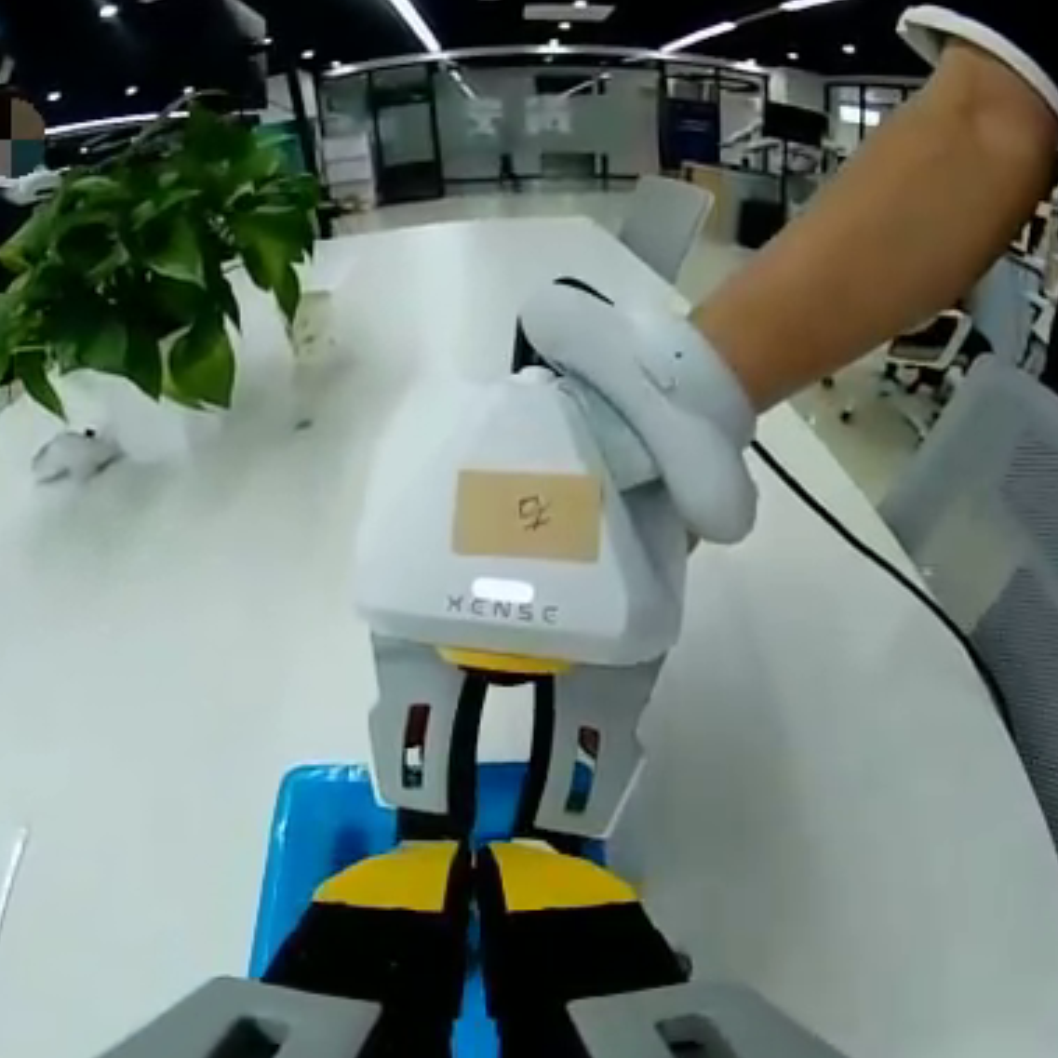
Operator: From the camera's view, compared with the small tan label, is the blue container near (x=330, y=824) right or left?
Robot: left
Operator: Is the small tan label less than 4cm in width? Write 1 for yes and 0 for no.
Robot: 1
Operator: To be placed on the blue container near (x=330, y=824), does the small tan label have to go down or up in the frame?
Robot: down
